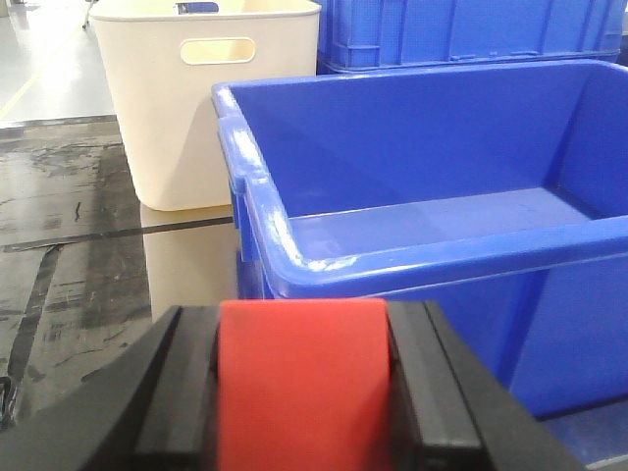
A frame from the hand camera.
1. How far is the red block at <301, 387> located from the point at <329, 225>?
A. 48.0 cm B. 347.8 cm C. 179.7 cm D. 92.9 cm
A
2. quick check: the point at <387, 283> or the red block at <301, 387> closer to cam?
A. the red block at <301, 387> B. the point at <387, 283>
A
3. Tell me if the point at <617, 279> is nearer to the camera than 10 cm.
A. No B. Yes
A
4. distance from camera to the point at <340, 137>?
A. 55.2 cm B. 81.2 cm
A
